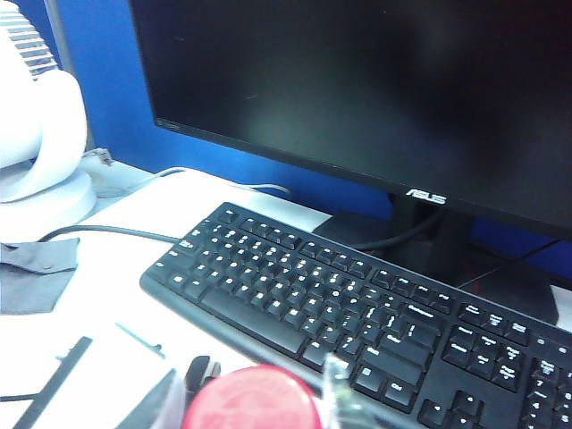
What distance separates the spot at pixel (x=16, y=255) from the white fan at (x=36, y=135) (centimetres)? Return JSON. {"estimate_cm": 15.1}
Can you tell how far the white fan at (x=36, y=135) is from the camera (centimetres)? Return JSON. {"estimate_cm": 49.3}
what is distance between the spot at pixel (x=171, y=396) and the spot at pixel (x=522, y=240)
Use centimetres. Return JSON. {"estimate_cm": 45.6}
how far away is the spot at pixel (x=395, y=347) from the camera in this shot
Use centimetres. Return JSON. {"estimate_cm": 34.4}
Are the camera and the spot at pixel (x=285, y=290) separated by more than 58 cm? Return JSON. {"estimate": false}
